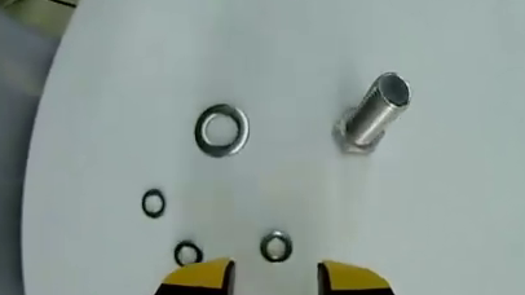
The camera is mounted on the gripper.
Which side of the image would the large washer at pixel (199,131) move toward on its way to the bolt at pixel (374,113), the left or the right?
right
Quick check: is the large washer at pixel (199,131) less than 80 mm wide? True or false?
true
